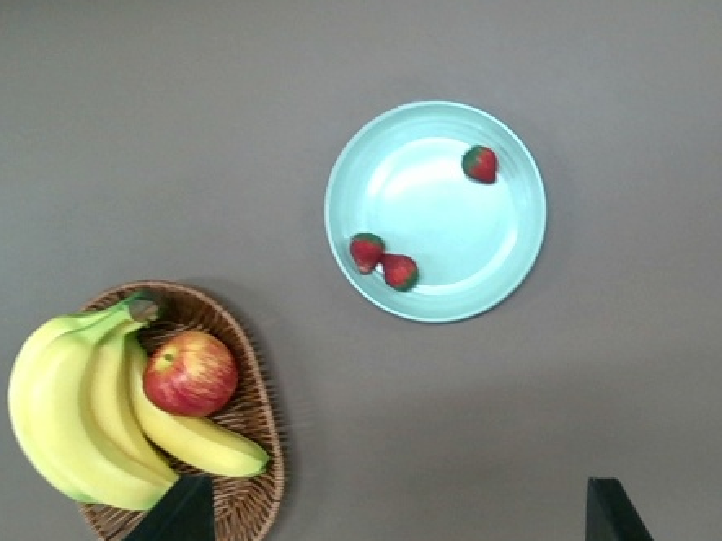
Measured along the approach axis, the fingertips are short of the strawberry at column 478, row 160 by 40.3cm.
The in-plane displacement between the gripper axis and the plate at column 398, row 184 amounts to 3.1cm to the left and 8.8cm up.
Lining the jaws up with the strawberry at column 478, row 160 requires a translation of 4.2cm to the right and 10.9cm up.
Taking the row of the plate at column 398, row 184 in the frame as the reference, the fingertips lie below it.
